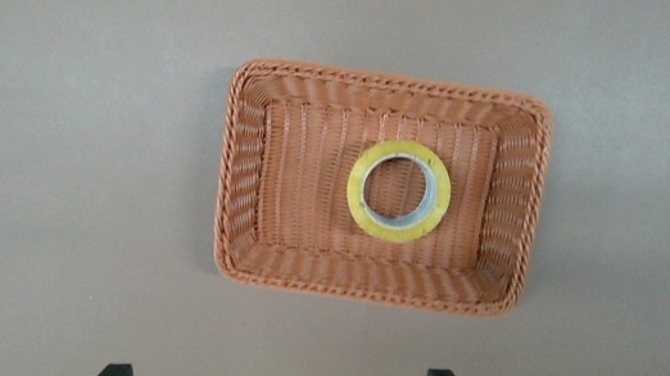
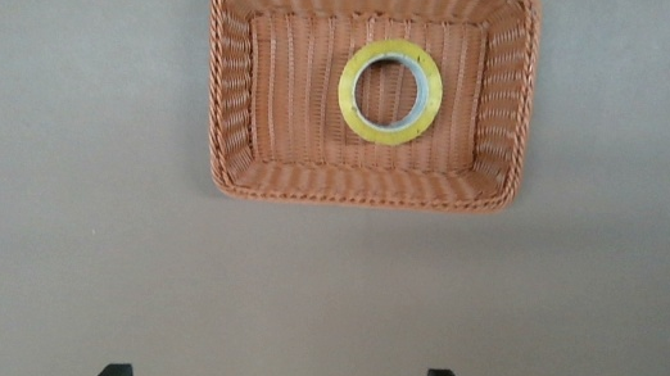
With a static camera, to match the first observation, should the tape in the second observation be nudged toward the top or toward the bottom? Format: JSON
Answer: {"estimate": "toward the bottom"}
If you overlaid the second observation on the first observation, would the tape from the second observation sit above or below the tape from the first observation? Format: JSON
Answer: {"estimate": "above"}
